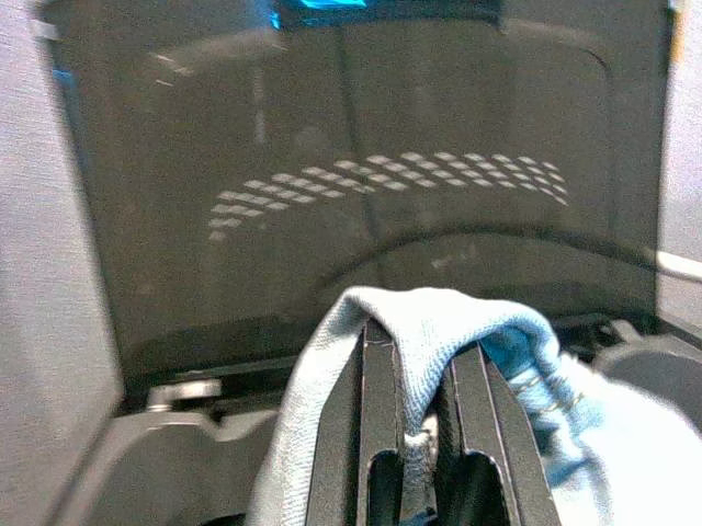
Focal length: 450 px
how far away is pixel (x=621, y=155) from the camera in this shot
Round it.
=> 34 cm
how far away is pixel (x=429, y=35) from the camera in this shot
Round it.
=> 29 cm
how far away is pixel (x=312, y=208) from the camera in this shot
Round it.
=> 32 cm
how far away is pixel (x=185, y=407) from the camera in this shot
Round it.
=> 31 cm
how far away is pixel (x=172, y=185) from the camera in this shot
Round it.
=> 29 cm
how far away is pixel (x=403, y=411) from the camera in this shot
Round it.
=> 8 cm
